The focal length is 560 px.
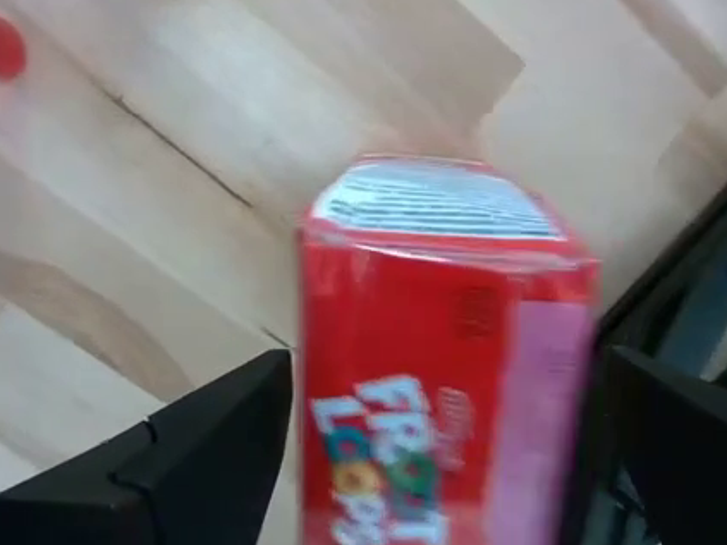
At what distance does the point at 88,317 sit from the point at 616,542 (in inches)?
7.62

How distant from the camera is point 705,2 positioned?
6.76 inches

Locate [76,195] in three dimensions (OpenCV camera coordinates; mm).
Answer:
(-98, -26, 198)

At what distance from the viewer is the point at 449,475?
0.269ft

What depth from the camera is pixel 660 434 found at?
8.2 cm

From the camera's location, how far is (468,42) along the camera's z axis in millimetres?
179

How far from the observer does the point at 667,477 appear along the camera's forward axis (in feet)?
0.265

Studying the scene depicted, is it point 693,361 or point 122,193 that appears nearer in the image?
point 693,361

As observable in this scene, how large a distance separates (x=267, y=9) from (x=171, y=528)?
0.526ft

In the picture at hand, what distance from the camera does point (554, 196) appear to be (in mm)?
191

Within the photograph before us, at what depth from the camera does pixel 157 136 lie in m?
0.192

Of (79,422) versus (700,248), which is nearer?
(700,248)

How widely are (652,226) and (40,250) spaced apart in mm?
218

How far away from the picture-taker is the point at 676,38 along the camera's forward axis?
17.5 centimetres

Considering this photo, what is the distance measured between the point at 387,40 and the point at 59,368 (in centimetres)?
16.9

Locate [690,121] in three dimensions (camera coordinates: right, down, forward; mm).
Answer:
(111, -52, 182)

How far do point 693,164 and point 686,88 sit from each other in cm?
2.6

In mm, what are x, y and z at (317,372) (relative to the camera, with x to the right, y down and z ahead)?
(-6, 14, 79)

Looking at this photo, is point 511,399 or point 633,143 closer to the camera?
point 511,399

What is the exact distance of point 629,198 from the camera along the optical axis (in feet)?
0.624

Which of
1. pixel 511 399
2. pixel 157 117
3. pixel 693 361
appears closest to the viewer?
pixel 511 399

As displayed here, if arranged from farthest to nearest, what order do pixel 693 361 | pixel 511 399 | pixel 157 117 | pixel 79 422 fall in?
pixel 79 422
pixel 157 117
pixel 693 361
pixel 511 399

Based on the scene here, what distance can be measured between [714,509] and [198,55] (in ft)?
0.596
